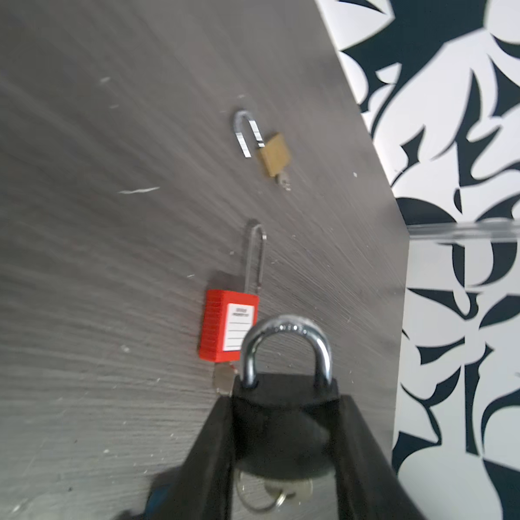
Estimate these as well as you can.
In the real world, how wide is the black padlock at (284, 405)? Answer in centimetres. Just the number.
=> 3.1
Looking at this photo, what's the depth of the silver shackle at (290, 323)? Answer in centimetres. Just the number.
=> 8.0
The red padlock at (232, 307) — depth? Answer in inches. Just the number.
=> 8.2
